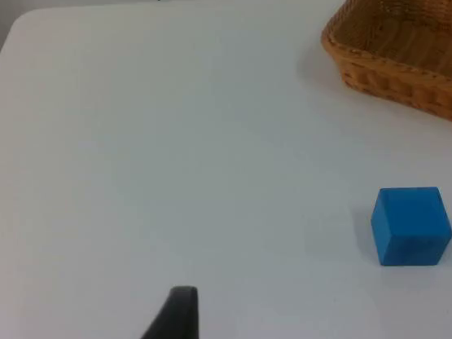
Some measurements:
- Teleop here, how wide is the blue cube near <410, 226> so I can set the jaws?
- 68 millimeters
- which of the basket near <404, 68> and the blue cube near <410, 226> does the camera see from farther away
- the basket
